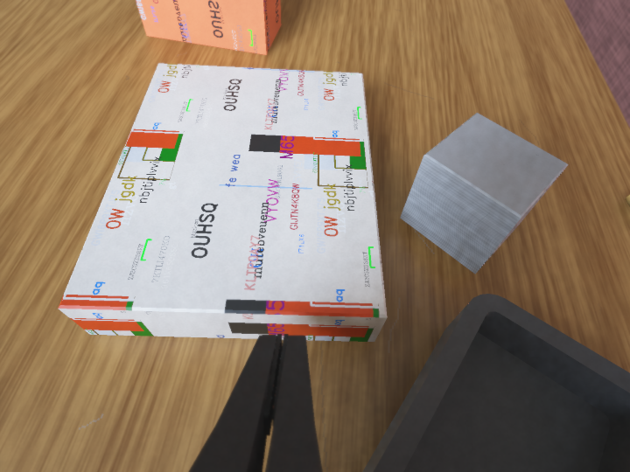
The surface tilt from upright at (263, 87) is 90°.
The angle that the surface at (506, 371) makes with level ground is 0°.
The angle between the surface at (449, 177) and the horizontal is 89°.
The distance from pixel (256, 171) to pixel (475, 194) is 8.3 cm.
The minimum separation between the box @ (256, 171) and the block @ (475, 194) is 1.6 cm.
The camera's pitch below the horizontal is 56°.
